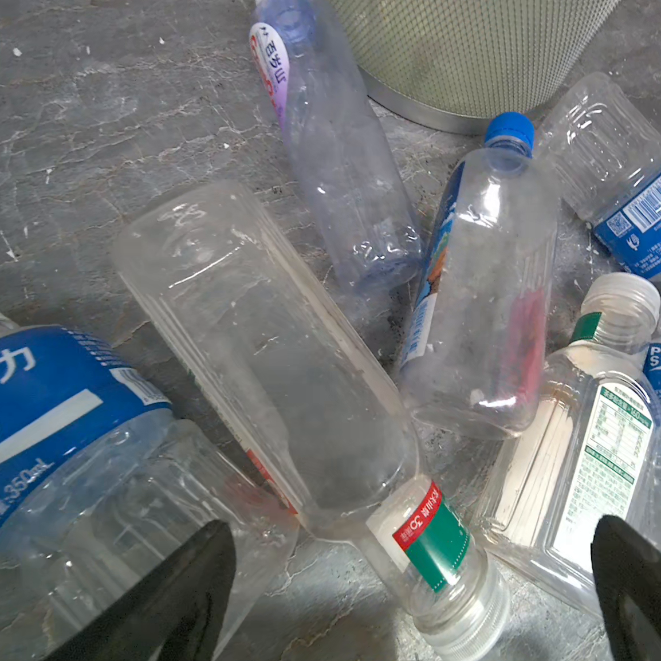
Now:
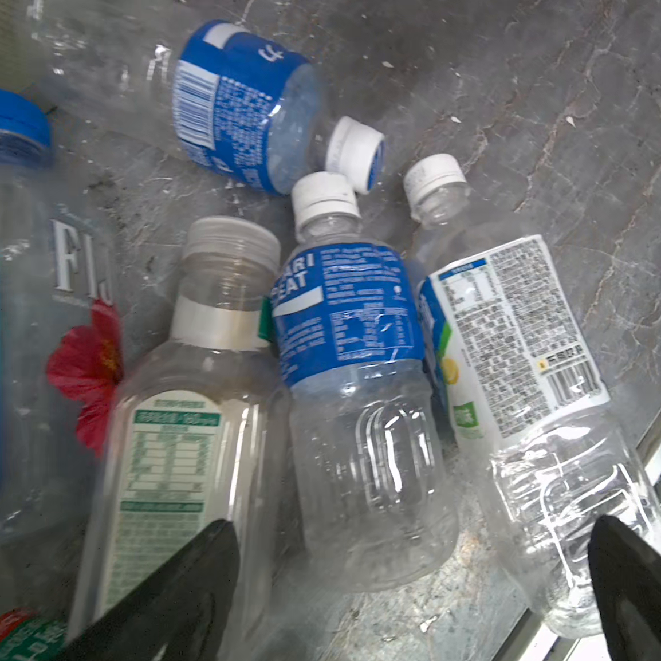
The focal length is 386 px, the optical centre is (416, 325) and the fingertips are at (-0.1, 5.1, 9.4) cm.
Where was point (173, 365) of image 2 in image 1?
[622, 368]
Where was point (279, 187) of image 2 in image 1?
[657, 277]
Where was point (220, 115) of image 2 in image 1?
out of view
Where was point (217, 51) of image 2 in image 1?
out of view
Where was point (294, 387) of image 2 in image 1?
out of view
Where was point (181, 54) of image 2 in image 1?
out of view
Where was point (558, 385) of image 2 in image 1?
out of view
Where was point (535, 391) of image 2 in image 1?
out of view
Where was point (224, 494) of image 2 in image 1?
[639, 480]
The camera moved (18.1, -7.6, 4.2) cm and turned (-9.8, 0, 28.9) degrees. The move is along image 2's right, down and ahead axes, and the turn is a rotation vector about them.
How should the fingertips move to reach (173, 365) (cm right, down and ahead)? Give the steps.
Match in image 1: (622, 368)
Lens distortion: small
With the camera's turn undone = (622, 368) rotated by (9.8, 0, -28.9) degrees = (604, 198)
Shift in x = 604 - 173 = 431 px
Pixels from centre = 604 - 416 = 188 px
Depth = (focal length * move right - pixels from centre * move ahead) / shift = (386 * 18.1 - 188 * 4.2) / 431 = (6986.6 - 789.6) / 431 = 6197 / 431 = 14.4 cm
Right of the camera = (x - centre x) * depth / focal length = (173 - 416) * 14.4 / 386 = -9.1 cm
Down from the camera = (y - centre y) * depth / focal length = (365 - 325) * 14.4 / 386 = 1.5 cm
Offset = (right, down, depth) - fingertips = (-9.1, 1.5, 14.4) - (-0.1, 5.1, 9.4) = (-9.0, -3.6, 5.0) cm
Between the fingers? no
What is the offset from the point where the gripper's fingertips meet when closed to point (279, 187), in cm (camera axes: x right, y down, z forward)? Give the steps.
Match in image 1: (657, 277)
Lens distortion: small
With the camera's turn undone = (657, 277) rotated by (9.8, 0, -28.9) degrees = (599, 91)
Shift in x = 599 - 279 = 320 px
Pixels from centre = 599 - 416 = 183 px
Depth = (focal length * move right - pixels from centre * move ahead) / shift = (386 * 18.1 - 183 * 4.2) / 320 = (6986.6 - 768.6) / 320 = 6218 / 320 = 19.4 cm
Right of the camera: about -6.9 cm
Down from the camera: about -6.5 cm
Offset = (right, down, depth) - fingertips = (-6.9, -6.5, 19.4) - (-0.1, 5.1, 9.4) = (-6.8, -11.6, 10.0) cm
Between the fingers? no
